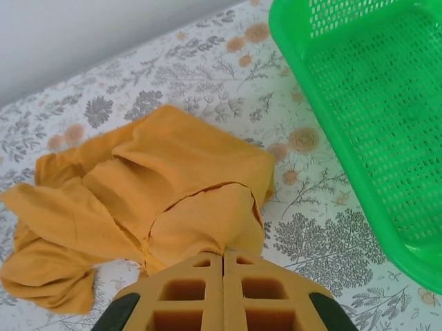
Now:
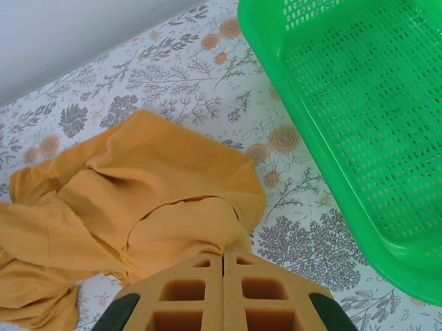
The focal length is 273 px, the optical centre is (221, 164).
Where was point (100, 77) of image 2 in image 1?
[126, 72]
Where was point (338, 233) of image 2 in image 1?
[353, 232]
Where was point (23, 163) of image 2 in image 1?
[47, 149]
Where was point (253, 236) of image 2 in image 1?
[269, 231]
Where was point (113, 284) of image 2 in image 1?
[130, 270]
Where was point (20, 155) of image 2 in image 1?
[44, 142]
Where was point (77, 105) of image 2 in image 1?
[102, 97]
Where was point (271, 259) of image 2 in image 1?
[286, 254]
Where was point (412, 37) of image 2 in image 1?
[432, 51]
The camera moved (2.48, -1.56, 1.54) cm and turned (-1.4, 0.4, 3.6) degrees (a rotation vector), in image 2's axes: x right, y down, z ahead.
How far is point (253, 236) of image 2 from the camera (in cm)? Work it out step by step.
Match in image 1: (269, 231)
Lens distortion: small
Without the rotation = (269, 231) rotated by (1.4, -0.4, -3.6) degrees = (271, 221)
Disparity in x = 271 - 253 = 18 px
Pixels from centre = 271 - 221 = 50 px
Depth = (focal length × move right - pixels from centre × move ahead) / disparity = (273 × 2.48 - 50 × 1.54) / 18 = (677.04 - 77) / 18 = 600.04 / 18 = 33.3 cm
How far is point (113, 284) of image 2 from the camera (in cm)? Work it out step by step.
Match in image 1: (130, 270)
Lens distortion: small
Without the rotation = (130, 270) rotated by (1.4, -0.4, -3.6) degrees = (135, 268)
Disparity in x = 135 - 113 = 22 px
Pixels from centre = 135 - 221 = -86 px
Depth = (focal length × move right - pixels from centre × move ahead) / disparity = (273 × 2.48 - (-86) × 1.54) / 22 = (677.04 - (-132.44)) / 22 = 809.48 / 22 = 36.8 cm
